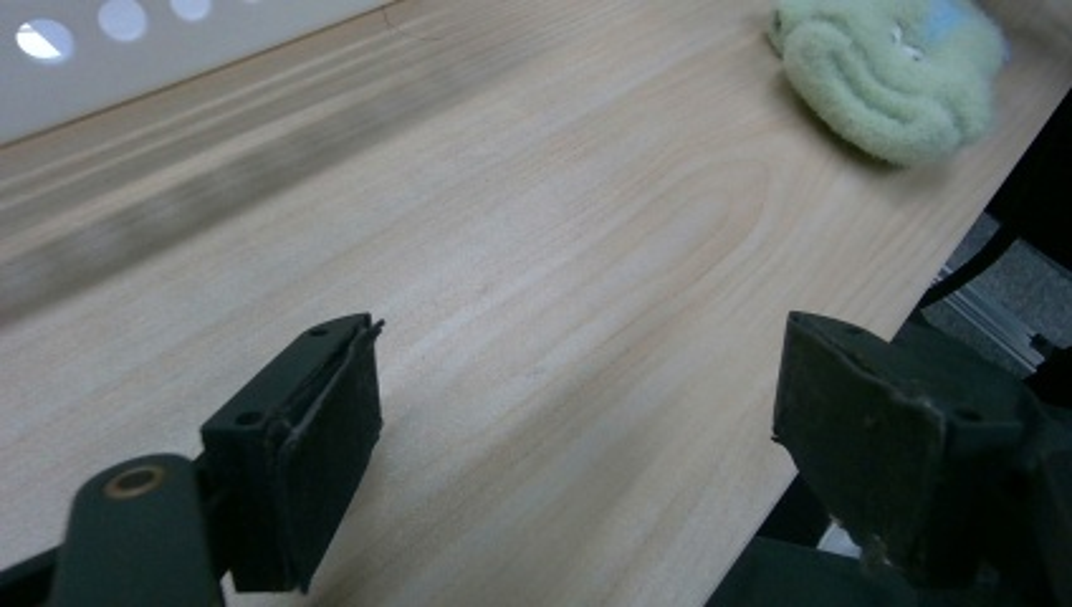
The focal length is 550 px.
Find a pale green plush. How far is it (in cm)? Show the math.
Pixel: (891, 61)
Edges: (792, 82), (992, 82)
Size in the image = 992 - 792 = 200 px
Physical size ≈ 6.7 cm
Depth = focal length × physical size / size in the image = 550 × 6.7 / 200 = 18.4 cm
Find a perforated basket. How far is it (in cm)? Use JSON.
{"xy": [92, 51], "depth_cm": 11.7}
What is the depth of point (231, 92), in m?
0.142
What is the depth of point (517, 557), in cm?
10.6
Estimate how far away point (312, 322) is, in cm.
11.9
